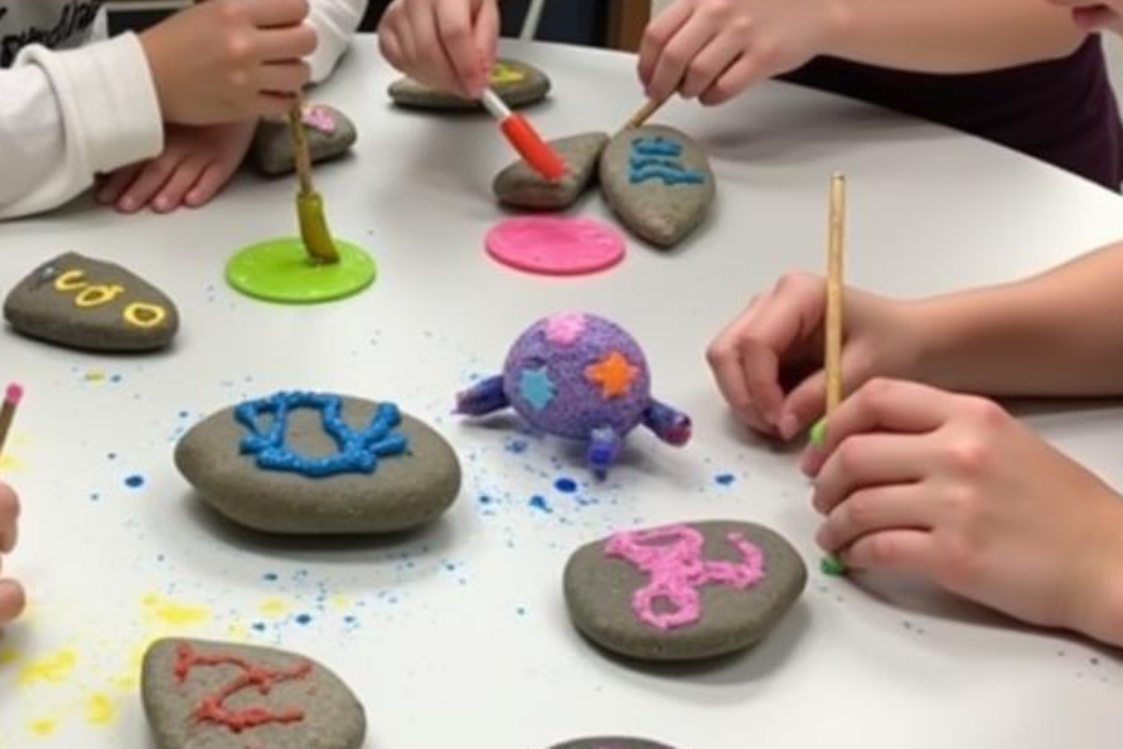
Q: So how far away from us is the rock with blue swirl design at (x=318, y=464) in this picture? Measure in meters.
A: Roughly 1.029 m
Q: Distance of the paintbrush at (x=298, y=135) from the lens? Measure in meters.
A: Roughly 1.281 m
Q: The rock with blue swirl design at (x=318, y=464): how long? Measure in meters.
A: Roughly 0.107 m
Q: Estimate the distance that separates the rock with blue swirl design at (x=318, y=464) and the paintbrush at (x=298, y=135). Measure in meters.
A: Roughly 0.281 m
